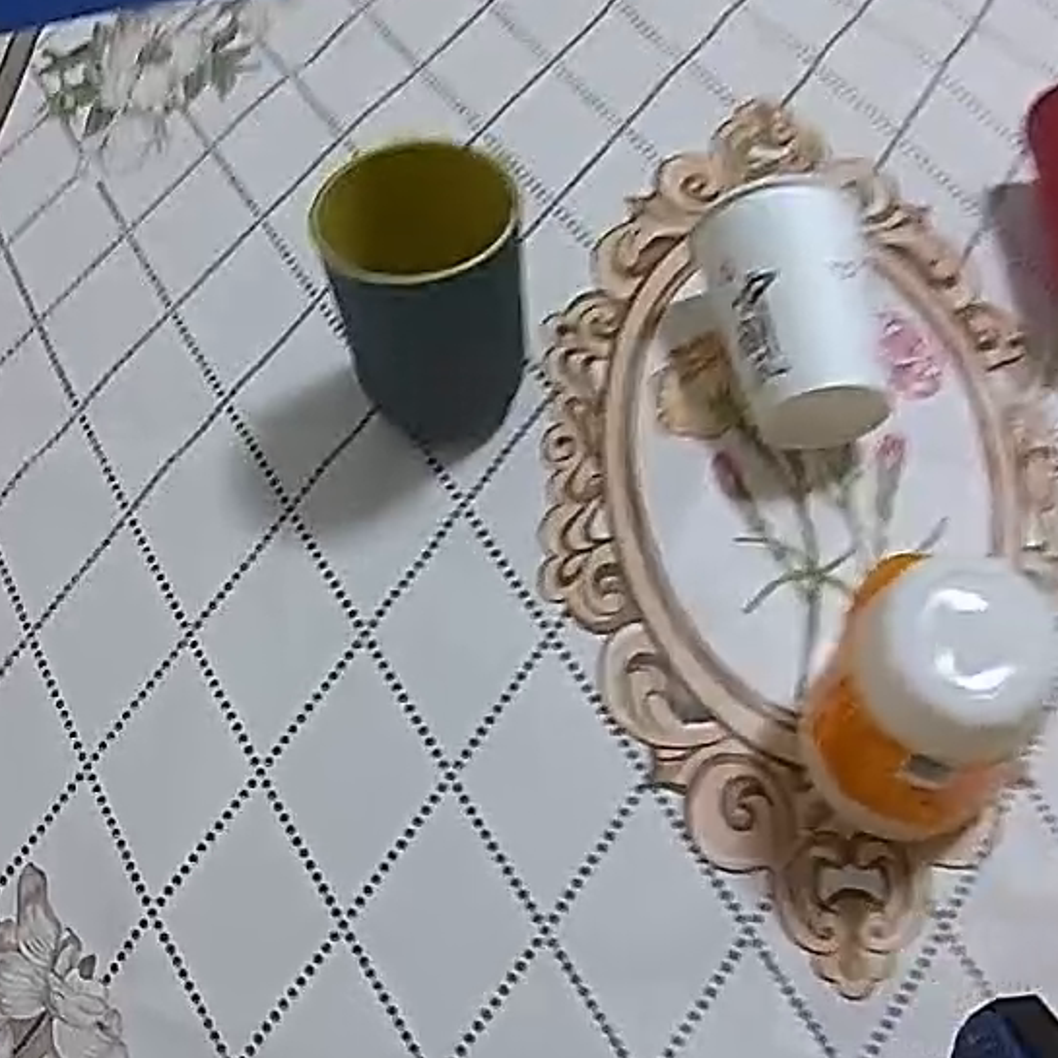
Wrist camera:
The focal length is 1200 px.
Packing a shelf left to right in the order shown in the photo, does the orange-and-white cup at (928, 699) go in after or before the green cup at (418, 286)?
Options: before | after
after

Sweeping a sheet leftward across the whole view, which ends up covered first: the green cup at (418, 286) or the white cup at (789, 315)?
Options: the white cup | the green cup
the white cup

